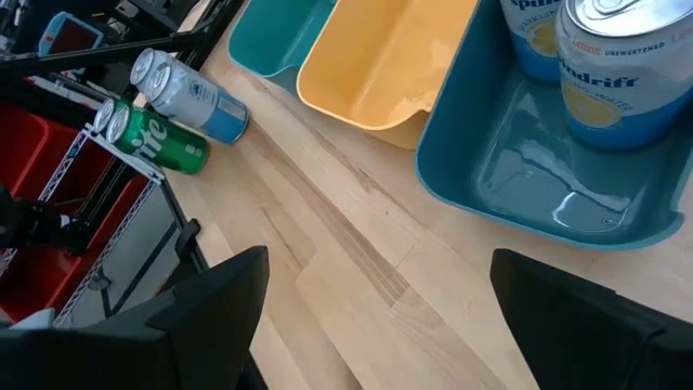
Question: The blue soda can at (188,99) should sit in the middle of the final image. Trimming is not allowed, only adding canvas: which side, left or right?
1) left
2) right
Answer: 1) left

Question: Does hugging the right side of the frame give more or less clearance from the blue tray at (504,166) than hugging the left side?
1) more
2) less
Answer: 2) less

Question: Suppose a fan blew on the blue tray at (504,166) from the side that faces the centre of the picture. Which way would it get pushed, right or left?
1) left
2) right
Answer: 2) right

